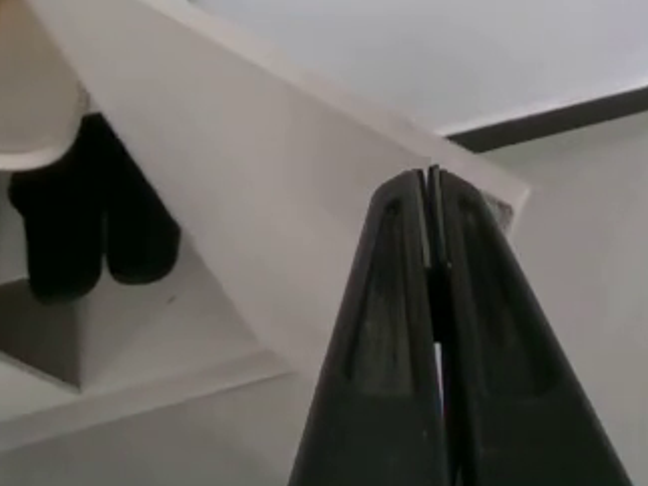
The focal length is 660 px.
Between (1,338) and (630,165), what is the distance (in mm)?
1057

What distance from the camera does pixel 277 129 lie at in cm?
28.0

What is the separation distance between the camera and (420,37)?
0.951 meters

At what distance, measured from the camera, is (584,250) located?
43.36 inches

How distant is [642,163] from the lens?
1133mm

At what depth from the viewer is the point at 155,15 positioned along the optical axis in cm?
26.5

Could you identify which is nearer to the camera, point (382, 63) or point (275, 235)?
point (275, 235)

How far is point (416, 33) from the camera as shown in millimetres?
946

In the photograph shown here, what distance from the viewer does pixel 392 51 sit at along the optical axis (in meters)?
0.980

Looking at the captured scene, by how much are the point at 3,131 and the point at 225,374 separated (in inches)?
25.85

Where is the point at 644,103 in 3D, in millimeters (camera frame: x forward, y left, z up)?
(1167, -598, 260)

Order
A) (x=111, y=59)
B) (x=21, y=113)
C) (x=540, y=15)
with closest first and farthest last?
1. (x=111, y=59)
2. (x=21, y=113)
3. (x=540, y=15)

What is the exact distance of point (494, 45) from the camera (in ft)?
3.244

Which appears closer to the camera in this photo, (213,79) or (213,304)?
(213,79)

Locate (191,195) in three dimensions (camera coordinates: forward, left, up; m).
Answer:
(0.490, 0.096, 0.035)

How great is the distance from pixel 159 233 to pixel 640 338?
772 mm

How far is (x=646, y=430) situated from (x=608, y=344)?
0.143m

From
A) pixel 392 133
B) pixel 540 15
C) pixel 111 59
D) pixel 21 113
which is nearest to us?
pixel 392 133

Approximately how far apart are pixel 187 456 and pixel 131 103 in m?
0.826

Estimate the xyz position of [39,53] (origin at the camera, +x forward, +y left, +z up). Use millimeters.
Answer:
(545, 228, 153)

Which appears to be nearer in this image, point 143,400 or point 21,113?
point 21,113

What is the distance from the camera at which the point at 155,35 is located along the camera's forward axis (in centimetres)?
28.2

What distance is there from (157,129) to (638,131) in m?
1.023
